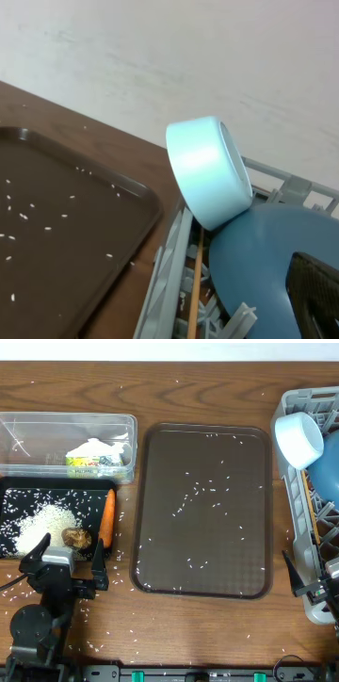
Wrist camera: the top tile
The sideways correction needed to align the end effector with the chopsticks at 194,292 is 60 mm to the right.
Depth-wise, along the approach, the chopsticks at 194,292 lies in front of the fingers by 147 mm.
